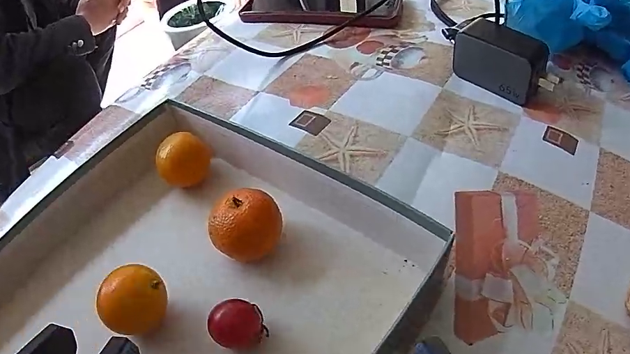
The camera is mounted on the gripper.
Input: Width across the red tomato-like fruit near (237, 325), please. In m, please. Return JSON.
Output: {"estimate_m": 0.025}
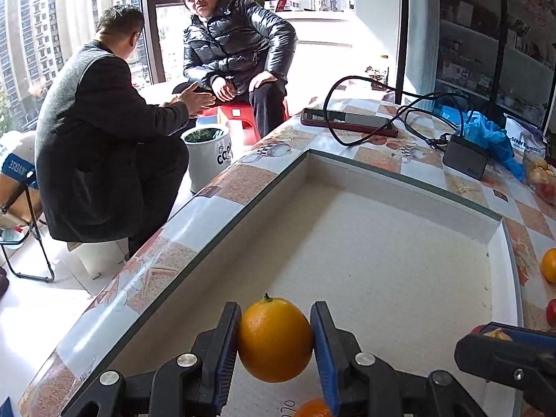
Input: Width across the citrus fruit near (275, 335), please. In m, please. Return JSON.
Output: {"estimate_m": 0.029}
